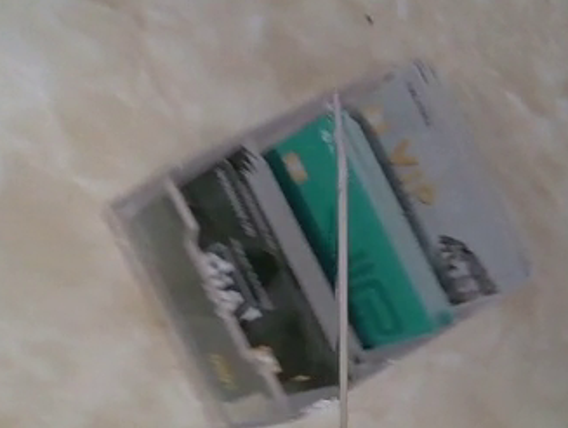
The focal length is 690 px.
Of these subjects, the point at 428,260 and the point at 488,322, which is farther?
the point at 488,322

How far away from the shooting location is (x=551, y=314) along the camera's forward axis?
13.76 inches

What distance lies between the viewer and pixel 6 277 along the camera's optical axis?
10.55 inches

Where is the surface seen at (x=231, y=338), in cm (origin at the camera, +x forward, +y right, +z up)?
(26.7, -2.0, -4.8)

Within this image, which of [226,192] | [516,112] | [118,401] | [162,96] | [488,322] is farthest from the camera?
[516,112]

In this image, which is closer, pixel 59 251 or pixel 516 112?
pixel 59 251

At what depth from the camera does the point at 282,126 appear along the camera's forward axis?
0.866 feet

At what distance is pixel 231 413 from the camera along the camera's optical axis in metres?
0.277

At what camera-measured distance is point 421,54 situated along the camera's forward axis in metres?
0.350

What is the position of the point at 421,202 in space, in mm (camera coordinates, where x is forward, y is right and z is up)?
(266, 54, 4)

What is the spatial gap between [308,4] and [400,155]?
109mm

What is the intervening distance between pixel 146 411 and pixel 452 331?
147mm

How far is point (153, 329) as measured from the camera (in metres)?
0.282

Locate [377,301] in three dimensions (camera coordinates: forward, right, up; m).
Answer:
(0.261, 0.036, -0.034)

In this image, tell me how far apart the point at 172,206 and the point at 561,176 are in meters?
0.225

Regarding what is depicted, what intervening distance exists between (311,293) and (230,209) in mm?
43

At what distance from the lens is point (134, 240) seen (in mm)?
284

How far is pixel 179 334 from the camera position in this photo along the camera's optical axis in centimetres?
28.3

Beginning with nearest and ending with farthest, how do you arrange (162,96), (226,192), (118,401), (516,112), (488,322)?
(226,192) → (118,401) → (162,96) → (488,322) → (516,112)

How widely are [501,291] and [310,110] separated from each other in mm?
101

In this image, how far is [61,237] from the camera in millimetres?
277

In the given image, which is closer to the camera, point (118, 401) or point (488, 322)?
point (118, 401)

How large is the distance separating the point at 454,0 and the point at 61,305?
250 mm
